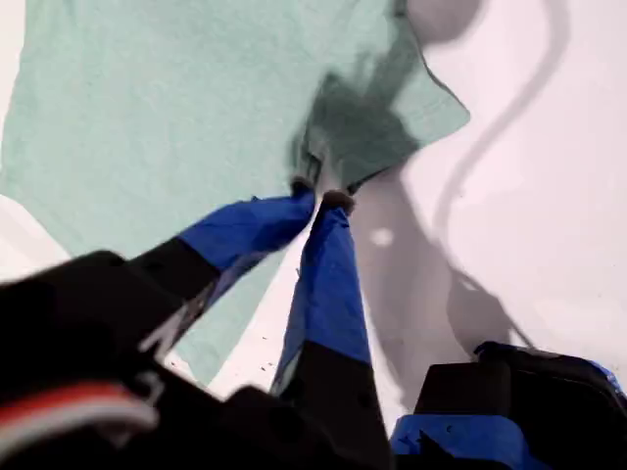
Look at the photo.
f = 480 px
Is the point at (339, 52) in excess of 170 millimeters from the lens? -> yes
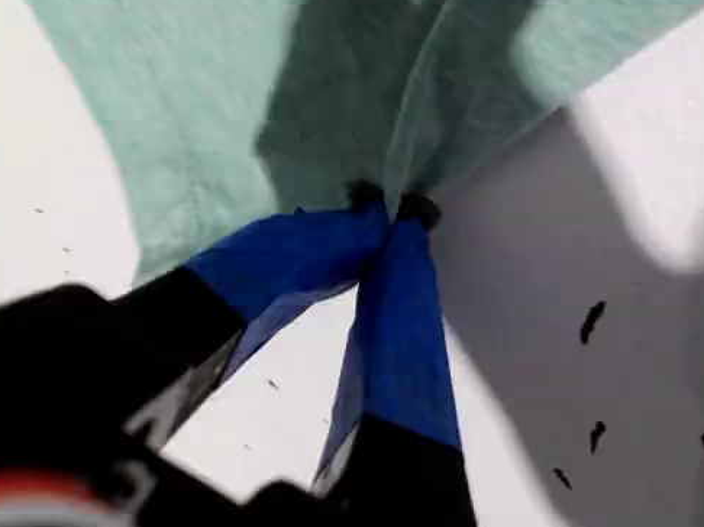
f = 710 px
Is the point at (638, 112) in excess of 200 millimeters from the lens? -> no
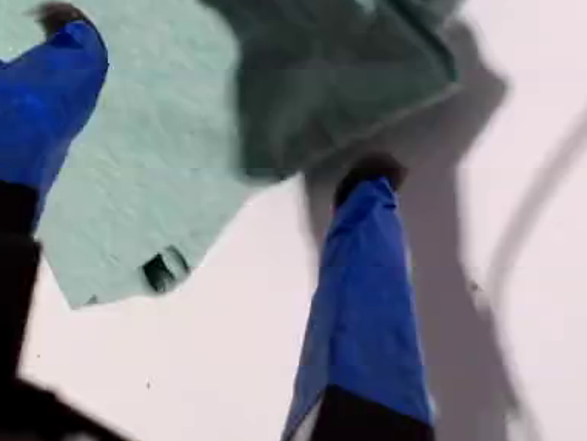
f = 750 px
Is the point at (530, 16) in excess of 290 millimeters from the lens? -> no
